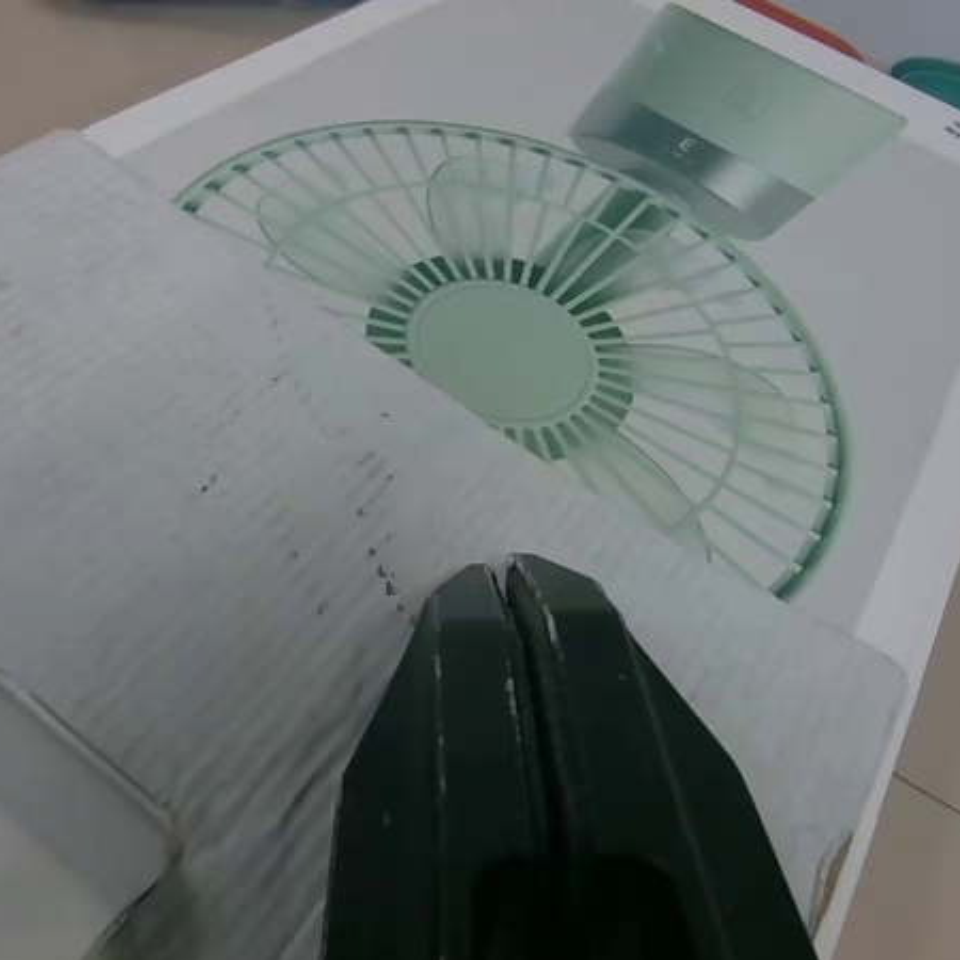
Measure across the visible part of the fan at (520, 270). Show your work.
Physical size ≈ 10.8 cm
Endpoints: (316, 130), (836, 488)
Size in pixels = √((836 − 316)² + (488 − 130)²) = 631 px
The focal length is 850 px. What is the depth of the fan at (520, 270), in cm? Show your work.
Depth = focal length × physical size ÷ size in pixels = 850 × 10.8 ÷ 631 = 14.5 cm
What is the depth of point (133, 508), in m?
0.099
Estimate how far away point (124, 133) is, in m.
0.138
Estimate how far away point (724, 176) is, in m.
0.165
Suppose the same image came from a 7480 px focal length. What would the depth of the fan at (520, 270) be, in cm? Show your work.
Depth = focal length × physical size ÷ size in pixels = 7480 × 10.8 ÷ 631 = 128.0 cm
